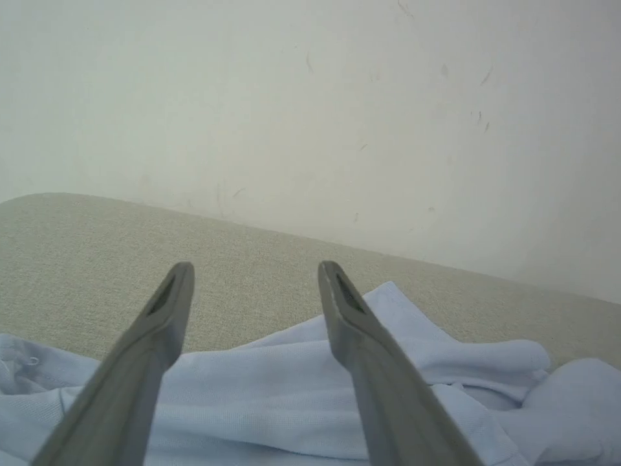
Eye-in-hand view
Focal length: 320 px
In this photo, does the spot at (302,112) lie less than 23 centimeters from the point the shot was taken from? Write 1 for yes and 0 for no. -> 0
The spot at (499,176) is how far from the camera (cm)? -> 58.4 centimeters.
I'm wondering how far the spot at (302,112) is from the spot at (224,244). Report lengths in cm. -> 26.7 centimeters.
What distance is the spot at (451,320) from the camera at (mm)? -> 355 millimeters.
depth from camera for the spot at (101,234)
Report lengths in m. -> 0.353 meters.
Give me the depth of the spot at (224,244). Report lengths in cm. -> 39.3 centimeters.
